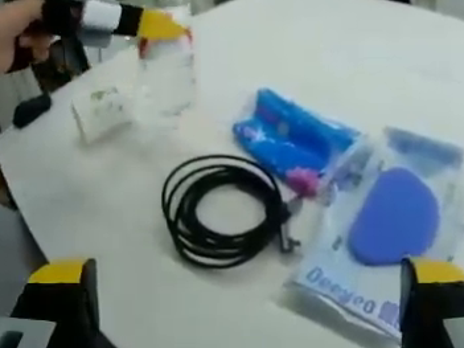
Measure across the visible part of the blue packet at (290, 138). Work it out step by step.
Actual span ~ 7.5 cm
Edges: (269, 169), (309, 112)
Span in pixels = sqrt((309 - 269)**2 + (169 - 112)**2) = 70 px
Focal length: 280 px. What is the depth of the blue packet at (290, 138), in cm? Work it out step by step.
Depth = focal length * actual span / span in pixels = 280 * 7.5 / 70 = 30.0 cm
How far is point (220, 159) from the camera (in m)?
0.31
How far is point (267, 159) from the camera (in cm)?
28.9
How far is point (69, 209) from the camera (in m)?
0.27
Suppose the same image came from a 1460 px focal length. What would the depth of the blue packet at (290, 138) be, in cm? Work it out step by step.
Depth = focal length * actual span / span in pixels = 1460 * 7.5 / 70 = 156.4 cm
